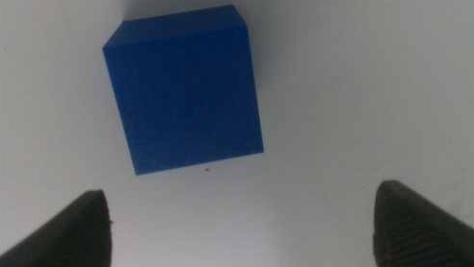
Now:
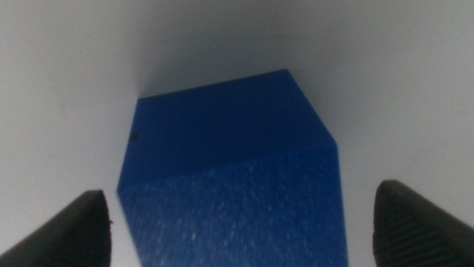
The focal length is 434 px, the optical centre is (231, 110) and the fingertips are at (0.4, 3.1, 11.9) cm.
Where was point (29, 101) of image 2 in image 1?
[44, 19]
